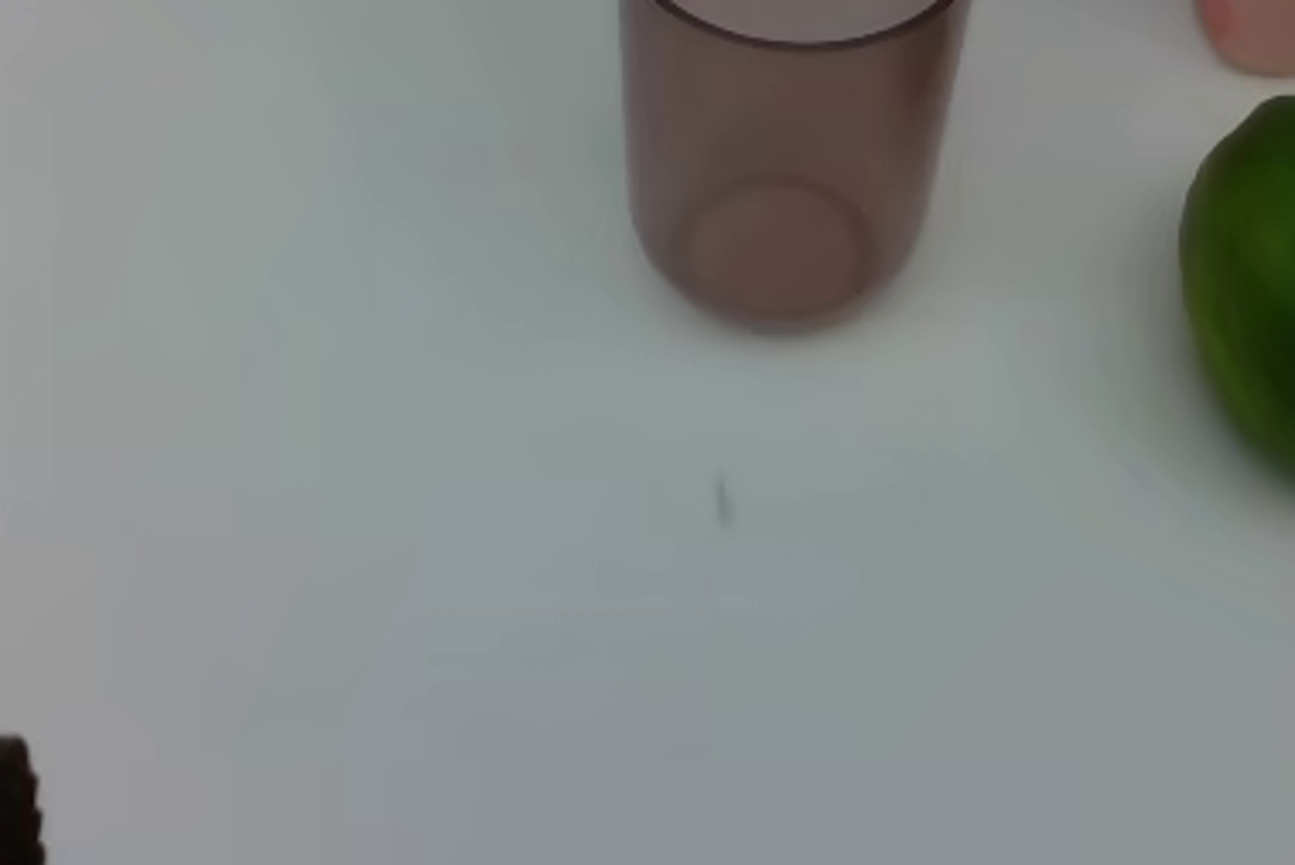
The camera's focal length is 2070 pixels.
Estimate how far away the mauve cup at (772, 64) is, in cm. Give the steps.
Actual span ≈ 6.7 cm
Endpoints: (623, 64), (958, 64)
Span in pixels = 958 - 623 = 335 px
Depth = focal length × actual span / span in pixels = 2070 × 6.7 / 335 = 41.4 cm
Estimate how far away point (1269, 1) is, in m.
0.494
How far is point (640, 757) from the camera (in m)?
0.400
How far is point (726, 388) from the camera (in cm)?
45.6
